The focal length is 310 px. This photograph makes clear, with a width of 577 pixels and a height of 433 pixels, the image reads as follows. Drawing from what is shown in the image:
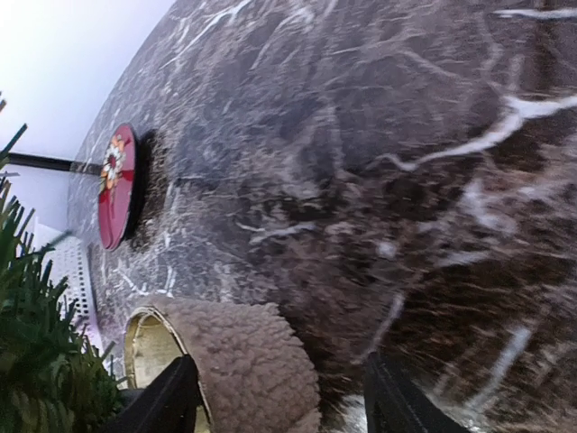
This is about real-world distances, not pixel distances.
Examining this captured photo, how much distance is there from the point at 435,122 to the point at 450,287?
66 mm

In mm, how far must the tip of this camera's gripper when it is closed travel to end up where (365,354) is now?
50

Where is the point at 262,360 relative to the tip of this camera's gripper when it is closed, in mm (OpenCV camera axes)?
(-8, 9, 28)

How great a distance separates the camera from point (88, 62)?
44.5 cm

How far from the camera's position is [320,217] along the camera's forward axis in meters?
0.15

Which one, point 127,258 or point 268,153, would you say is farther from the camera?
point 127,258

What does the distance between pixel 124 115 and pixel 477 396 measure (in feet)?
1.59

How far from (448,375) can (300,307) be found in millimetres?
80

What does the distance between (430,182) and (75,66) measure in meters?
0.62

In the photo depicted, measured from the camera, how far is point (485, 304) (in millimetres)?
93

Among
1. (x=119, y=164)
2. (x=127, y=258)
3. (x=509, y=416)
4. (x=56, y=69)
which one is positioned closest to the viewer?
(x=509, y=416)

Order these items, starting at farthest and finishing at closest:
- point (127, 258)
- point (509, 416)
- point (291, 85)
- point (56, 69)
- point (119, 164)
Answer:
point (56, 69) → point (119, 164) → point (127, 258) → point (291, 85) → point (509, 416)

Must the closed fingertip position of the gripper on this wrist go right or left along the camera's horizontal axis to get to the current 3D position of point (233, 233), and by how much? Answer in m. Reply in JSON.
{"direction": "left", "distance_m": 0.030}

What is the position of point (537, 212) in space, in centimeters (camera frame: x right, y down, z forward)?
(9.0, -0.2, 8.2)

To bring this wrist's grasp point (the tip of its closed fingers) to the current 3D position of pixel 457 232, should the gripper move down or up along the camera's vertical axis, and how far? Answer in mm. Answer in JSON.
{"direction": "up", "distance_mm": 46}

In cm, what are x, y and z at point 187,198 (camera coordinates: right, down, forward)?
(-7.3, -1.4, 23.8)

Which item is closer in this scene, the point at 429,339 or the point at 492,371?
the point at 492,371

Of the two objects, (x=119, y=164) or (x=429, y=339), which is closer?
(x=429, y=339)

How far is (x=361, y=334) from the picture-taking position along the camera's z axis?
128mm

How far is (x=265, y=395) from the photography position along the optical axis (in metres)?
0.11

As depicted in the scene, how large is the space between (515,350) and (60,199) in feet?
3.47

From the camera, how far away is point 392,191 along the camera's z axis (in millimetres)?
124

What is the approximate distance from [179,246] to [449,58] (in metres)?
0.23

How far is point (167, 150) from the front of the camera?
275mm

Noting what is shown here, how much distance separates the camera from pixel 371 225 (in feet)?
0.42

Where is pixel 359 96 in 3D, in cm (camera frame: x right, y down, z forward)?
(3.8, -5.8, 13.7)

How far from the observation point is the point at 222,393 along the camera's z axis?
0.10 meters
